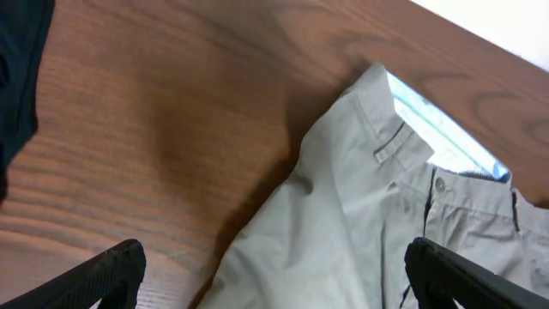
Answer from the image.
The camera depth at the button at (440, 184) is 305mm.
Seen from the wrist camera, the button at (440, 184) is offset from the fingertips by 180mm to the right.
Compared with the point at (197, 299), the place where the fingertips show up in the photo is higher.
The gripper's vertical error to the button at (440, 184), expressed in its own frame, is 91mm down.
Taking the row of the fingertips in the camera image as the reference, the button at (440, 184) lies above it.
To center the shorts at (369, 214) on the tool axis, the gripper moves 88mm to the right and 96mm down.
